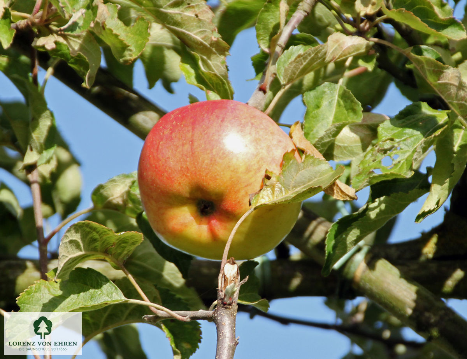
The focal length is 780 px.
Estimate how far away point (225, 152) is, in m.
0.35
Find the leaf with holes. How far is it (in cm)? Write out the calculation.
Pixel: (372, 215)
Edges: (322, 268), (423, 174)
Apparent size = sqrt((423 - 322)^2 + (268 - 174)^2) = 138 px
True size ≈ 6.8 cm
Depth = focal length * true size / apparent size = 780 * 6.8 / 138 = 38.4 cm
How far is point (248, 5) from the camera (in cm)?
45.2
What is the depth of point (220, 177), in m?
0.35
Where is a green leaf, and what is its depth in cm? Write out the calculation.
Pixel: (71, 293)
Edges: (16, 300), (117, 287)
Apparent size = sqrt((117 - 16)^2 + (300 - 287)^2) = 102 px
True size ≈ 4.8 cm
Depth = focal length * true size / apparent size = 780 * 4.8 / 102 = 36.7 cm
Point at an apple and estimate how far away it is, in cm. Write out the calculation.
Pixel: (213, 178)
Edges: (192, 104), (236, 258)
Apparent size = sqrt((236 - 192)^2 + (258 - 104)^2) = 160 px
True size ≈ 7.4 cm
Depth = focal length * true size / apparent size = 780 * 7.4 / 160 = 36.1 cm
